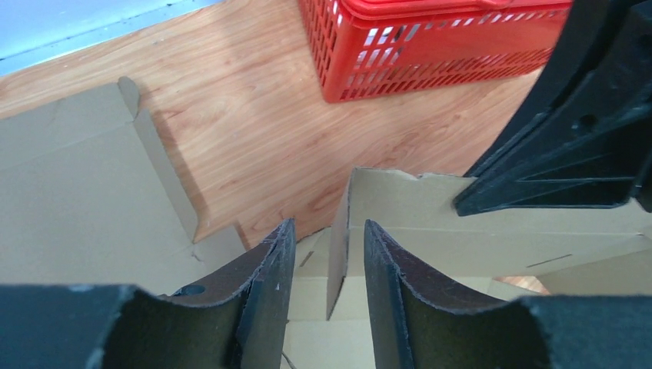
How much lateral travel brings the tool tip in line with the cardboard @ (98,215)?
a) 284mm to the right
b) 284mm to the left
b
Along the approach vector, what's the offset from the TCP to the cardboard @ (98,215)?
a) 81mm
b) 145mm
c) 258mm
b
